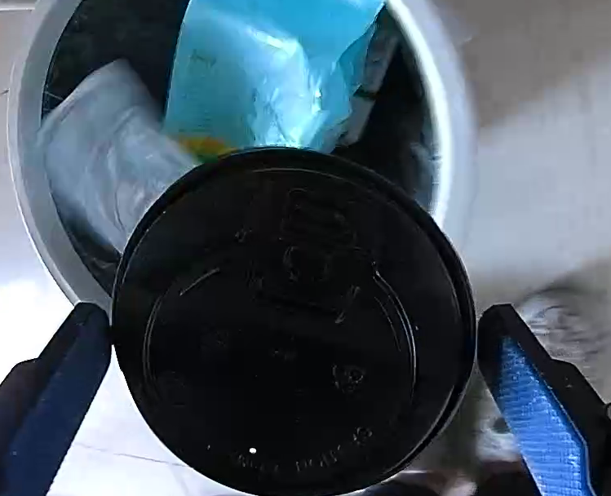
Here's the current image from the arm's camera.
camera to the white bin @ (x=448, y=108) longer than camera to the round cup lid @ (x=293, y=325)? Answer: Yes
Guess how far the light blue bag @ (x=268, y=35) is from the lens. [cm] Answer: 19.9
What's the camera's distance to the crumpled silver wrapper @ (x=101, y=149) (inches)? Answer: 10.2
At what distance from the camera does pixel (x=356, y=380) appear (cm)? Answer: 12.2
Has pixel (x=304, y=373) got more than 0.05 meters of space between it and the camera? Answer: Yes
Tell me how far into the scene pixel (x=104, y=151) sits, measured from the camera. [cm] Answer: 25.8
